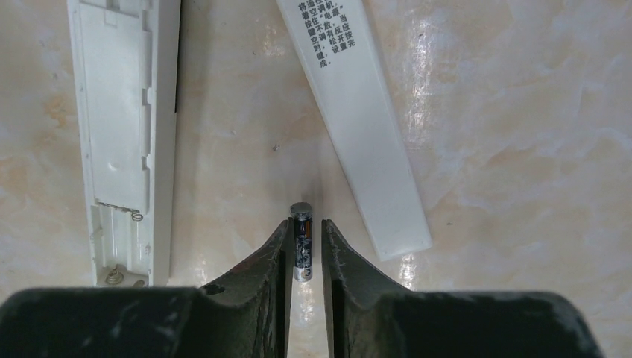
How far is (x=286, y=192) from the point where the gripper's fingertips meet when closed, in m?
0.019

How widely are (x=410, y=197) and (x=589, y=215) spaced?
0.089 meters

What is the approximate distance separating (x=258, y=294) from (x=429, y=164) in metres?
0.106

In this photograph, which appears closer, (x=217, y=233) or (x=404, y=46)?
(x=404, y=46)

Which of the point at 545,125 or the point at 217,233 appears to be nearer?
the point at 545,125

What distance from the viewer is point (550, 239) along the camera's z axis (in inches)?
6.39

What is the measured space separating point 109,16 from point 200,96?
0.041 metres

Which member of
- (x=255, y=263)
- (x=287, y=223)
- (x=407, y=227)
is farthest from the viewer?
(x=407, y=227)

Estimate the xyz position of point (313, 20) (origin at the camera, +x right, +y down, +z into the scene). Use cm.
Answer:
(-0.1, -6.1, 12.1)

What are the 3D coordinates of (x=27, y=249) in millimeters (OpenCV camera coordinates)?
(-159, 38, 175)

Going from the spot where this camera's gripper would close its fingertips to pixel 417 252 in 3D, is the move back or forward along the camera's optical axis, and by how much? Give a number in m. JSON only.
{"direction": "forward", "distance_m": 0.019}

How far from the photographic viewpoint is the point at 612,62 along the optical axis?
125 millimetres

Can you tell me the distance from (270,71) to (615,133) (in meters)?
0.149

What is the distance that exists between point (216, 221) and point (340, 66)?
3.79 inches

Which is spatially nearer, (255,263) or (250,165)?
(255,263)

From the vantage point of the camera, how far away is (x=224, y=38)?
4.93 inches

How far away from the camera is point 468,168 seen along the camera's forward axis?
0.480 ft

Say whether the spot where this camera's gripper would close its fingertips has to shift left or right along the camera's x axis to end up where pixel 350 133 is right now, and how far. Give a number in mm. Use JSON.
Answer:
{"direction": "right", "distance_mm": 19}

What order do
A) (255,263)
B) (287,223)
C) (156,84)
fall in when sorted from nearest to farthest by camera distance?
(255,263)
(156,84)
(287,223)

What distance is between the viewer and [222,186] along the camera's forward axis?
0.506 ft

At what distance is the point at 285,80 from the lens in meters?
0.132

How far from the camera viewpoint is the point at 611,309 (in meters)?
0.182

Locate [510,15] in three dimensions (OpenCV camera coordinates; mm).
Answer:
(72, -62, 119)

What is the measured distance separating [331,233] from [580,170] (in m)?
0.120

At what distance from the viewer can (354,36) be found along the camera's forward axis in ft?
0.405

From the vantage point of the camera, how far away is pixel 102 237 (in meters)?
0.148

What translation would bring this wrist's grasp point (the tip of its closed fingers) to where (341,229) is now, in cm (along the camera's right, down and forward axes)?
(1.7, 0.4, 1.4)
